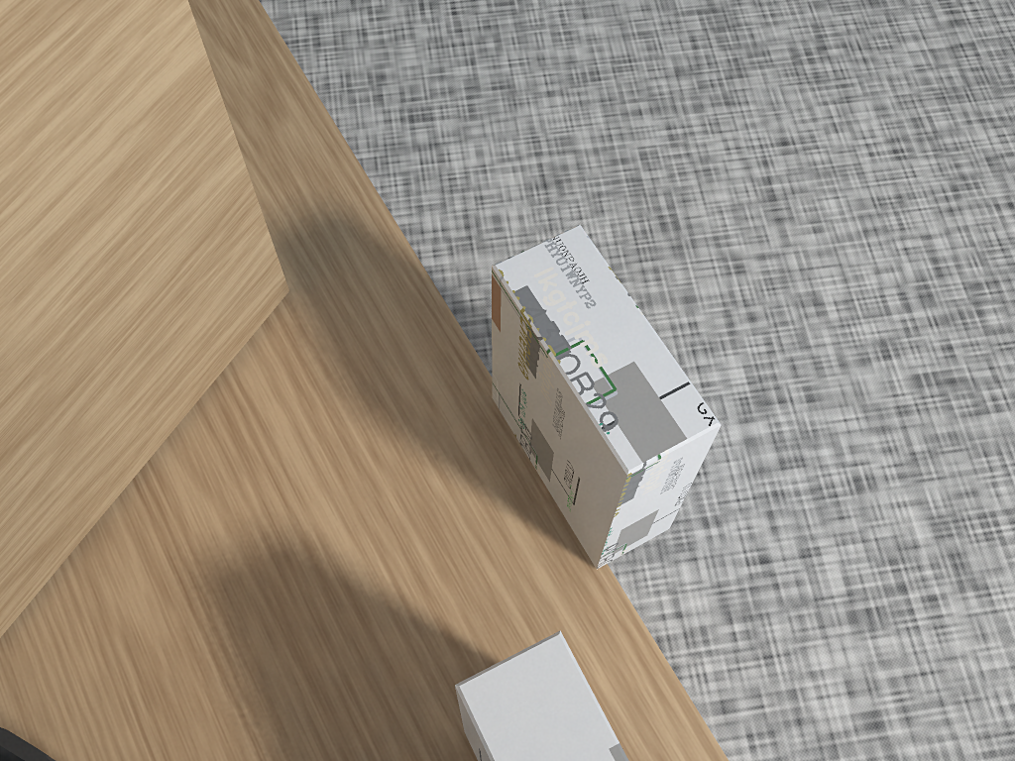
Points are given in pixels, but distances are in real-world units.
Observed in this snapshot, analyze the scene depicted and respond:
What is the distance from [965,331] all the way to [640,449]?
0.183 meters

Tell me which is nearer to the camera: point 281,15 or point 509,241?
point 509,241

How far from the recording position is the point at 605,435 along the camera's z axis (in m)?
0.262

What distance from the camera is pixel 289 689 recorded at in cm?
32.0

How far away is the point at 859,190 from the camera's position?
406mm

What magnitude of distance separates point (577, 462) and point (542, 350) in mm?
39

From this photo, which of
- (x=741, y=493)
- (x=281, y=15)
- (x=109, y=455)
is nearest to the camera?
(x=109, y=455)

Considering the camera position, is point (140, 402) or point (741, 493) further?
point (741, 493)

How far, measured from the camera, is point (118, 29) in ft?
0.778

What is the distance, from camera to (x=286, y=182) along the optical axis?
402 millimetres

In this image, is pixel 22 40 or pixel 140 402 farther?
pixel 140 402

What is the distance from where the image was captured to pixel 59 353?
0.278m

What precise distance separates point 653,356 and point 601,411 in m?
0.022

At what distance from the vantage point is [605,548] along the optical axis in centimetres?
31.6

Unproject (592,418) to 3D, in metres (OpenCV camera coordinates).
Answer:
(0.022, 0.010, 0.265)

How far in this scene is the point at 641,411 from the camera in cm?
26.5

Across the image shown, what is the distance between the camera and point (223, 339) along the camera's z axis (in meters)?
0.353

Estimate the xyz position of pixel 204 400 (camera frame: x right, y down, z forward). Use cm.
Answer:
(-10.6, 0.7, 36.2)

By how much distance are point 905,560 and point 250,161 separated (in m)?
0.281

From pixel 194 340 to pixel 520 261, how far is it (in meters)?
0.119

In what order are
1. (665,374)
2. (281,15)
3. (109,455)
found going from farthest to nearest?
1. (281,15)
2. (109,455)
3. (665,374)

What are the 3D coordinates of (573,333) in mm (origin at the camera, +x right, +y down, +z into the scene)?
(17, -12, 275)

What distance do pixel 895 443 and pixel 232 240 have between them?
233 mm
